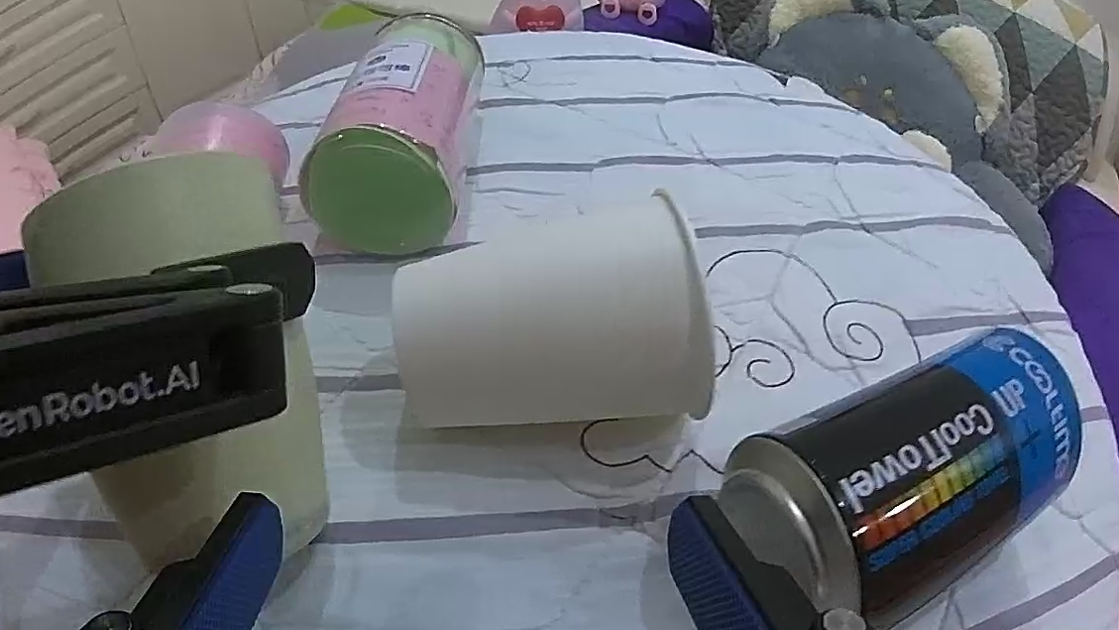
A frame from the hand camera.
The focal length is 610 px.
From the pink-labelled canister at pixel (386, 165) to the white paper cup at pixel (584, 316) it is 110 millimetres.
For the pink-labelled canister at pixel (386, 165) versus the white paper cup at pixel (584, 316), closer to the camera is the white paper cup.
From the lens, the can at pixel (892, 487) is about 111 millimetres away.
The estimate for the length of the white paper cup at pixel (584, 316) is 87 millimetres.
